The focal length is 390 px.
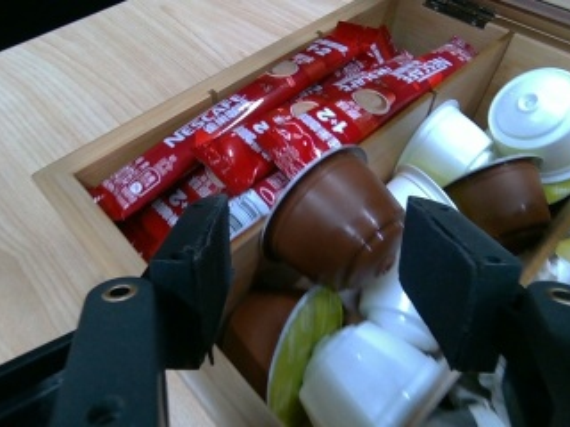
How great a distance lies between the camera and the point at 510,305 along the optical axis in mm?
69

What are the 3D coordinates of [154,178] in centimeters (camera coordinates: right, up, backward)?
(-5.0, 1.3, -14.6)

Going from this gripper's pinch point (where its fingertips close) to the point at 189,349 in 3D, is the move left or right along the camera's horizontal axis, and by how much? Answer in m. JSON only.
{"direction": "left", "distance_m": 0.027}

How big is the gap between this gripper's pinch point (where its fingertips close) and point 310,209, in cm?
1.4

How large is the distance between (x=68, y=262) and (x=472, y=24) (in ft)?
0.830

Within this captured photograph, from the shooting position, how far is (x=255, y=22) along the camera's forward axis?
348 mm

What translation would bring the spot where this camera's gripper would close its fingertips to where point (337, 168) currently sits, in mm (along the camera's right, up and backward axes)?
(9, 21, -15)

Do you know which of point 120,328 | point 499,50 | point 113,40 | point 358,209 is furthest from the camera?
point 113,40

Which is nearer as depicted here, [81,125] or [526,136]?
[526,136]

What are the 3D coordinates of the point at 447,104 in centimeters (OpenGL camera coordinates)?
(7.8, 5.3, -18.6)

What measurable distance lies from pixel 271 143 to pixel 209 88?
0.052 meters

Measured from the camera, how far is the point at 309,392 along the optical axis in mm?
124

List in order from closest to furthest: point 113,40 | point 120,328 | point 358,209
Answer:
point 120,328
point 358,209
point 113,40

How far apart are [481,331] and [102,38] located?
379mm

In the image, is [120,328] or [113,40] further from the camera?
[113,40]

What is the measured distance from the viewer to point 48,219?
22.6 cm

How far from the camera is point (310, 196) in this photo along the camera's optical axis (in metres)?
0.124

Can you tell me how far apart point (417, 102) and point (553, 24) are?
0.085 metres

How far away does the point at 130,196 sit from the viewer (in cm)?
14.4

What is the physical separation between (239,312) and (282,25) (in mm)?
288

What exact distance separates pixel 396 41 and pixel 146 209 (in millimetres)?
183

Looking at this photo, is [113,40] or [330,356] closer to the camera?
[330,356]

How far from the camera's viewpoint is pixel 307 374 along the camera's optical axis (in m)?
0.127

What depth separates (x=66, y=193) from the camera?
14.0 cm

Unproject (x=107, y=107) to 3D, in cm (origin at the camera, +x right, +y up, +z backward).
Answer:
(-13.1, 7.8, -28.4)

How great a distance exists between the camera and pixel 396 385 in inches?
4.44

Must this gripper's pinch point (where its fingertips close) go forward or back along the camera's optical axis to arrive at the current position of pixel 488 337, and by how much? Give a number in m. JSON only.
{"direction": "back", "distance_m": 0.041}
